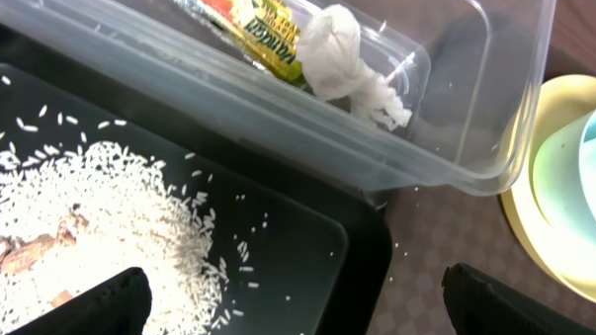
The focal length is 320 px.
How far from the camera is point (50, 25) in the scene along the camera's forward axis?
5.50 inches

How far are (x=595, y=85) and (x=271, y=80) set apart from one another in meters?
0.33

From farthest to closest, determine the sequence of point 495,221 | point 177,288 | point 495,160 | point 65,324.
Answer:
point 495,221
point 177,288
point 495,160
point 65,324

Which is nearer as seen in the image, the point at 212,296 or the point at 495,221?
the point at 212,296

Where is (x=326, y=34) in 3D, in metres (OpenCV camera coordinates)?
(0.016, -0.076, 0.184)

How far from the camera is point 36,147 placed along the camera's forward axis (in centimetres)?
18.3

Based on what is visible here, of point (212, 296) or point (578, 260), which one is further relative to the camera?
point (578, 260)

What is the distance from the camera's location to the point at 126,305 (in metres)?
0.09

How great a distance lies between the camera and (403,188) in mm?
235

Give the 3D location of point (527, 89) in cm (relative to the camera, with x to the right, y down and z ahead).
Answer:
(10.4, -3.6, 14.6)

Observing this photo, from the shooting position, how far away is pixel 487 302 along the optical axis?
0.07 m

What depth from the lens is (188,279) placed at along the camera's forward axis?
0.19 m

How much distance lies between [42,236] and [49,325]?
14.5 centimetres

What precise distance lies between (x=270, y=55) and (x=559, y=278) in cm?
26.4

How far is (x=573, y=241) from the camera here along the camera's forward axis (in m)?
0.24

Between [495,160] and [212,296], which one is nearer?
[495,160]

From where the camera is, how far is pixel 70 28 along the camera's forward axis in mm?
136

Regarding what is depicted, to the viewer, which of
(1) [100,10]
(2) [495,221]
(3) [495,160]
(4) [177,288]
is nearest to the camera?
(1) [100,10]

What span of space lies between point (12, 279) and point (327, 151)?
0.18m

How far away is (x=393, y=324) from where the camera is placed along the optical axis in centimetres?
21.5

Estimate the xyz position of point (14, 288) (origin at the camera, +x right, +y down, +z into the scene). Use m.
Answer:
(-0.152, 0.064, 0.168)

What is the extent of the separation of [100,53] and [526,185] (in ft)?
0.97
